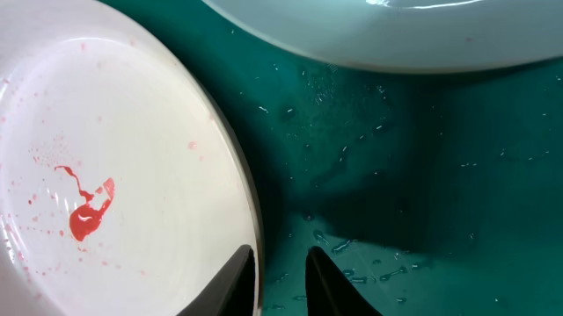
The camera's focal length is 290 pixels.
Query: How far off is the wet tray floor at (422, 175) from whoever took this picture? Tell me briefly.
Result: About 9.1 centimeters.
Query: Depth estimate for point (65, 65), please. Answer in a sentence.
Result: The camera is 13.2 centimeters from point (65, 65).
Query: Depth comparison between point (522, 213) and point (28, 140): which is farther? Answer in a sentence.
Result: It would be point (28, 140).
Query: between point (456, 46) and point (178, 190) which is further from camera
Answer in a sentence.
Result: That would be point (178, 190).
